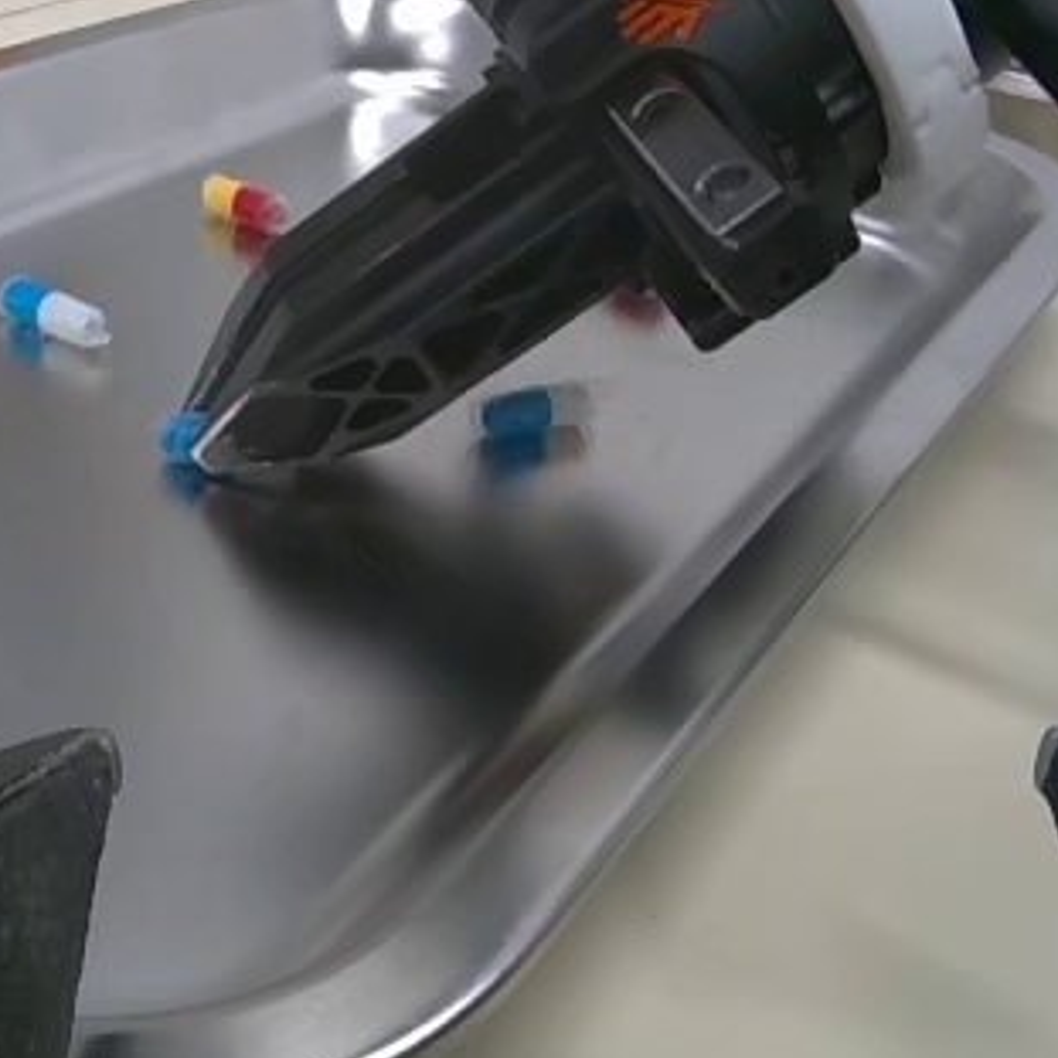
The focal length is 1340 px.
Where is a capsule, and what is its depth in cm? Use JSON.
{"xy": [32, 301], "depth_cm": 23.5}
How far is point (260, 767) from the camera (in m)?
0.16
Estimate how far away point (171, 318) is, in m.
0.25
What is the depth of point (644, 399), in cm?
24.1
